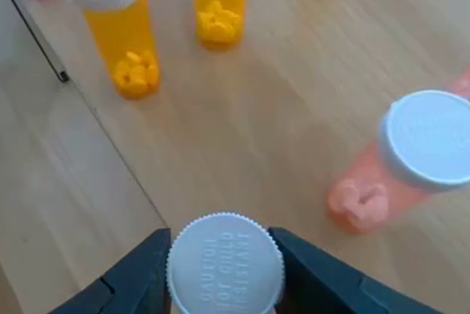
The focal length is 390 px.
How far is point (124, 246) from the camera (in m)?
0.30
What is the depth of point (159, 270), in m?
0.08
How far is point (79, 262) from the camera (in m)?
0.30
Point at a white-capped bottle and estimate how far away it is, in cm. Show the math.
Location: (226, 270)
Opposite edges: (167, 272), (284, 272)
Size in the image = 284 - 167 = 117 px
Actual size ≈ 2.6 cm
Distance from the camera = focal length · actual size / size in the image = 390 · 2.6 / 117 = 8.7 cm
